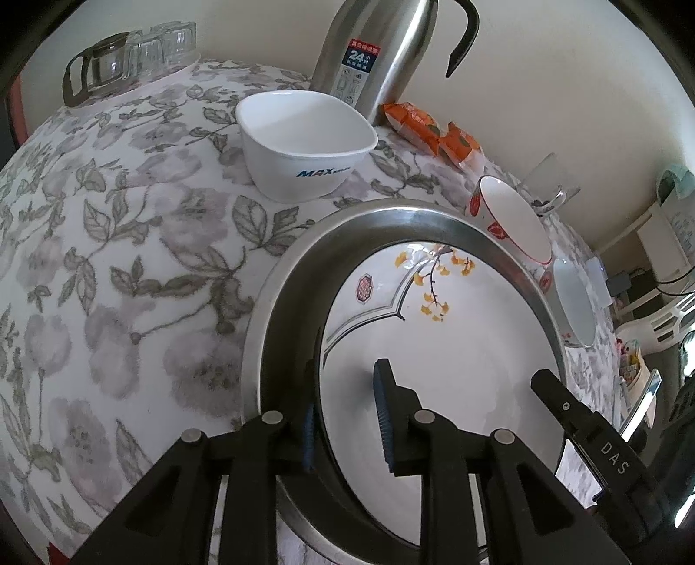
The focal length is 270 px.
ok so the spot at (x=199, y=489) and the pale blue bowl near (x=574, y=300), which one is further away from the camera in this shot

That's the pale blue bowl near (x=574, y=300).

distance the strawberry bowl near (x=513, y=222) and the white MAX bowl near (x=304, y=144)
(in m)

About 0.251 m, straight-line.

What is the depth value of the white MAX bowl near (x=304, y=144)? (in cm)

Depth: 23.9 cm.

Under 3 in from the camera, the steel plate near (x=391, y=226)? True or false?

False

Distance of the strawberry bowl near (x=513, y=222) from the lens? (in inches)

10.3 in.

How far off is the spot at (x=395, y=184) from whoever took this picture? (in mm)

Roughly 263 mm from the viewpoint.

